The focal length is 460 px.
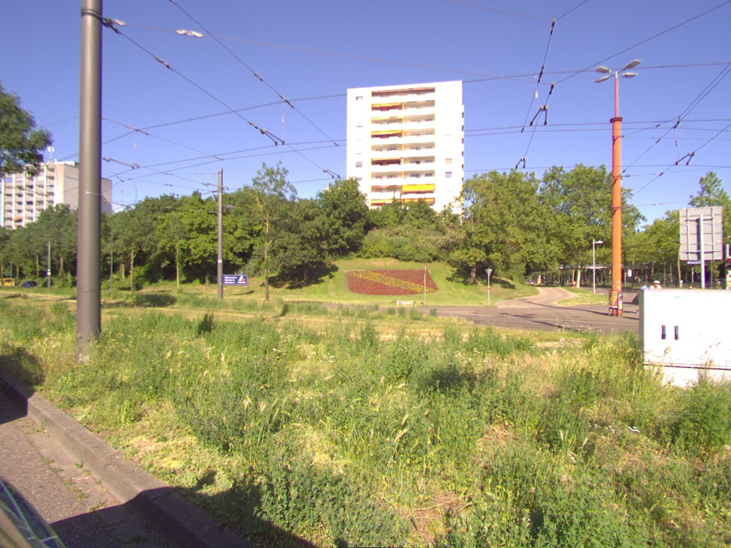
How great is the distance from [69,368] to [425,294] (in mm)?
37673

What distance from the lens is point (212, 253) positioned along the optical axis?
5152cm

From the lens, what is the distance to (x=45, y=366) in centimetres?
669

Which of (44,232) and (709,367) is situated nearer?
(709,367)

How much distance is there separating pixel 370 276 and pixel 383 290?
5.28m

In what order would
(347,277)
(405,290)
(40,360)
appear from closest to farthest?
(40,360)
(405,290)
(347,277)

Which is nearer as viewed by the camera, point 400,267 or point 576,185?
point 400,267

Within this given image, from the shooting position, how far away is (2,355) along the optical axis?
7.93 meters

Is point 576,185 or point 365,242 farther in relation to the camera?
point 576,185

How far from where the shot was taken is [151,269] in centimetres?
7354

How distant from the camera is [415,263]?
5323cm

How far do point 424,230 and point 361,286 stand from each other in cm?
1684

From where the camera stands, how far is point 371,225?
191 feet

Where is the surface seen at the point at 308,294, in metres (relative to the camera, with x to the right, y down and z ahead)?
(-5.61, 1.99, 44.81)

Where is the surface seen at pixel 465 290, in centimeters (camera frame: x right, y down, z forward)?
(1017, 162, 4598)

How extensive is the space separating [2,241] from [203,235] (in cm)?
3763

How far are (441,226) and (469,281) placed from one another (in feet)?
44.7

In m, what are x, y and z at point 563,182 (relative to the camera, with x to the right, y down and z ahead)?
(31.17, -13.95, 71.08)

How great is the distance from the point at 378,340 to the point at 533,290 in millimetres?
52024

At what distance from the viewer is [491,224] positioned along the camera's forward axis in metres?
43.8

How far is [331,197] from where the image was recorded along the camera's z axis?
171ft

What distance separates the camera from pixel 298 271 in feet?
174

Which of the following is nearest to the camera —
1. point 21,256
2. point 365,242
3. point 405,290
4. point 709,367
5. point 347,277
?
point 709,367
